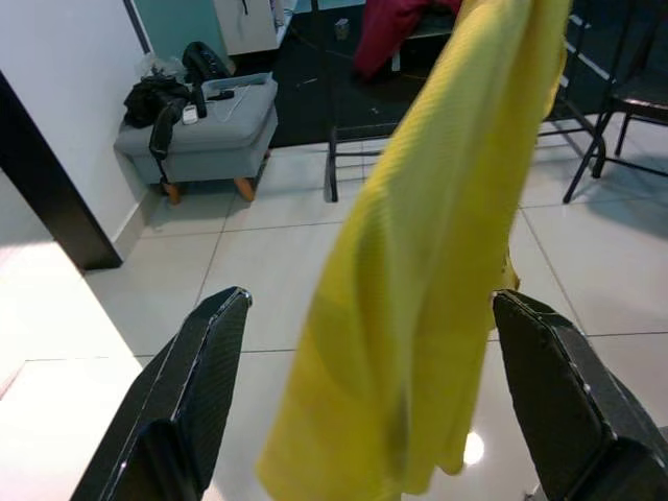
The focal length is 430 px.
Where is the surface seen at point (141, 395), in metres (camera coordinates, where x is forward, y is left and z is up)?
(0.071, 0.033, -0.025)

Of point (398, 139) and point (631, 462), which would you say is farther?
point (398, 139)

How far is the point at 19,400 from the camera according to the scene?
1.089m

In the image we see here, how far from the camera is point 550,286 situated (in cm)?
117.0

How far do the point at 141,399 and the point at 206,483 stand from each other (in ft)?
0.072

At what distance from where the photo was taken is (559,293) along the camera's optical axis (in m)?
1.150

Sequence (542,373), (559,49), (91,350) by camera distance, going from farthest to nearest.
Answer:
(91,350)
(559,49)
(542,373)

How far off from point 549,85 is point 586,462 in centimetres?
15.6

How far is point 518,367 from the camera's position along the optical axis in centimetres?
9.4

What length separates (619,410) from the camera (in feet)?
0.219

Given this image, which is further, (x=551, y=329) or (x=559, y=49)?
(x=559, y=49)

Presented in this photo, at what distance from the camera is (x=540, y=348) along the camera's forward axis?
0.085m

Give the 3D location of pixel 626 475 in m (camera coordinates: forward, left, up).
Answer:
(0.065, -0.044, -0.035)

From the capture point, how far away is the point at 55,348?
1.172 meters

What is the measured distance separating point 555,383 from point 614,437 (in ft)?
0.049

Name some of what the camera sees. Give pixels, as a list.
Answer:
- yellow cloth [438,262]

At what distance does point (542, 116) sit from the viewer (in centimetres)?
18.0
